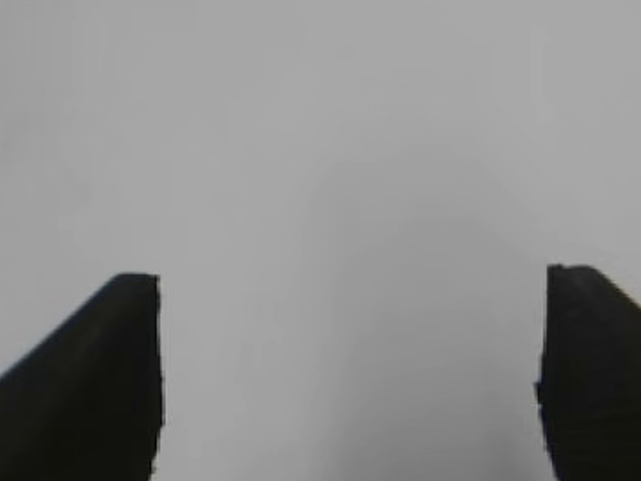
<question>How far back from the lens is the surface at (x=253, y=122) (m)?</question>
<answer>0.434</answer>
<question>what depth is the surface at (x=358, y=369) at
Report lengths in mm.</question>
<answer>366</answer>
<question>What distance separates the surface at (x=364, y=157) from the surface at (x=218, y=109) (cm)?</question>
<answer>7.9</answer>
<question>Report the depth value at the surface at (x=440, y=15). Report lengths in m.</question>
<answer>0.467</answer>
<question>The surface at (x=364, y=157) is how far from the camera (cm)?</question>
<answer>42.0</answer>
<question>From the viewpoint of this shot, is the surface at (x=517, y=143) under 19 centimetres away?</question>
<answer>No.</answer>
